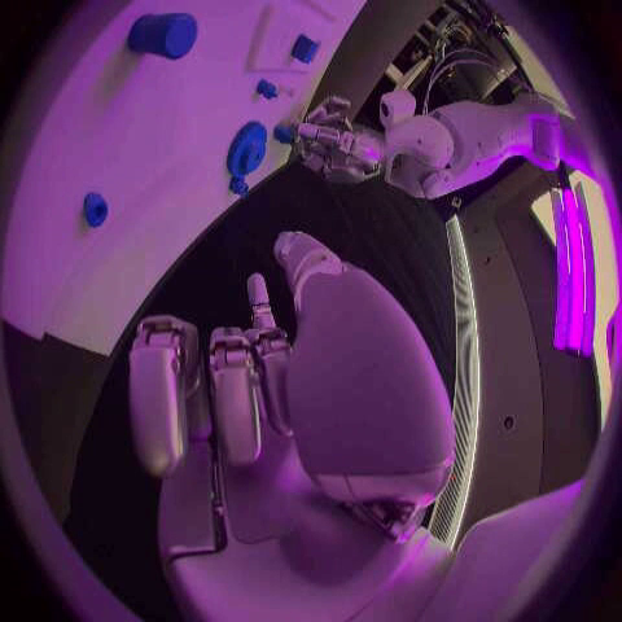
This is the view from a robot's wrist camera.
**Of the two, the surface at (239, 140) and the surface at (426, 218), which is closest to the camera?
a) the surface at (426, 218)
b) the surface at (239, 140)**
b) the surface at (239, 140)

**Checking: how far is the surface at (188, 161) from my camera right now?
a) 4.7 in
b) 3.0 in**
a) 4.7 in

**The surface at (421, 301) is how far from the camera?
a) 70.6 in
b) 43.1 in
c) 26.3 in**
b) 43.1 in

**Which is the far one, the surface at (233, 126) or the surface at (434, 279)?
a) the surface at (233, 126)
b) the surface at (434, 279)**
b) the surface at (434, 279)

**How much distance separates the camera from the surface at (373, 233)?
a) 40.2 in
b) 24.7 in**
a) 40.2 in

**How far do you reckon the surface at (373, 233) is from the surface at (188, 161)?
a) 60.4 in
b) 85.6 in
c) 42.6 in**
c) 42.6 in

